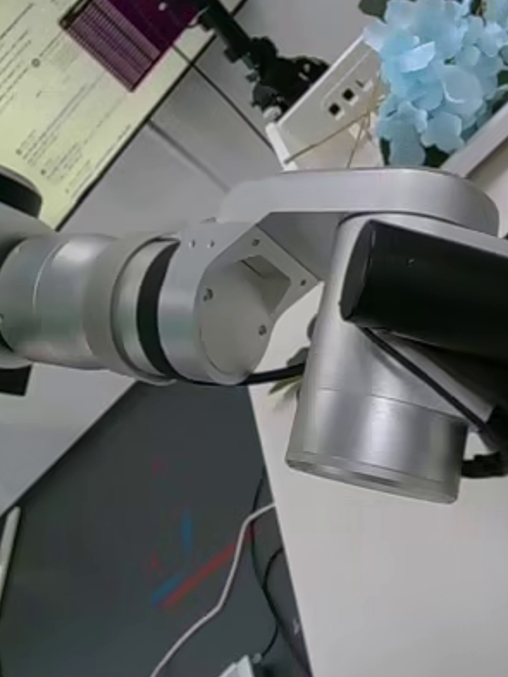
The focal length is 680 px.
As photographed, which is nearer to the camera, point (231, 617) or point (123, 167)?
point (231, 617)

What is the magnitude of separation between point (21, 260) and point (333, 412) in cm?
20.4

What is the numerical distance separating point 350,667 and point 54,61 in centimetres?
183.8

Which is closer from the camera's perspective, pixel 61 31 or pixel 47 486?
pixel 61 31

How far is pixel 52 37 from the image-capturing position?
6.106ft

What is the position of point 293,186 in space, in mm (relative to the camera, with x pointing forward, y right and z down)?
(281, 17, -64)

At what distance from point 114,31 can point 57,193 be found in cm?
50.5

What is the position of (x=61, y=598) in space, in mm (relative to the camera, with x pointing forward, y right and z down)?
(2448, -670, 903)

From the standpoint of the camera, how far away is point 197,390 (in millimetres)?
2560

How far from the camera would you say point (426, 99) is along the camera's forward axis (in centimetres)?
60.4

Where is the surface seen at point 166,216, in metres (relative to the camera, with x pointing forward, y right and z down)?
(2.593, -0.336, -0.473)

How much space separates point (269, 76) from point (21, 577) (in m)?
2.39

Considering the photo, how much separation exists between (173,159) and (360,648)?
2.22 m

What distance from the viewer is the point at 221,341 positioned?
0.30 metres

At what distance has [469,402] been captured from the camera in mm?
230

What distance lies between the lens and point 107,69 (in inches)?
76.69

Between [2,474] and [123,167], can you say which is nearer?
[123,167]

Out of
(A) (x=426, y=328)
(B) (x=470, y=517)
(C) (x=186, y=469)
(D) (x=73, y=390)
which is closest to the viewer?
(A) (x=426, y=328)

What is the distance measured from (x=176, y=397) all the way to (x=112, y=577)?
68.5 cm

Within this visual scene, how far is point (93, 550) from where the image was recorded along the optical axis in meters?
2.46

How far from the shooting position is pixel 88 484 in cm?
280.2

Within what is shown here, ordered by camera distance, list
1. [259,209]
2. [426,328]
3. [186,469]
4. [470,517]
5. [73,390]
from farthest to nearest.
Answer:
[73,390]
[186,469]
[470,517]
[259,209]
[426,328]

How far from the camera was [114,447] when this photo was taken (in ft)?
9.24
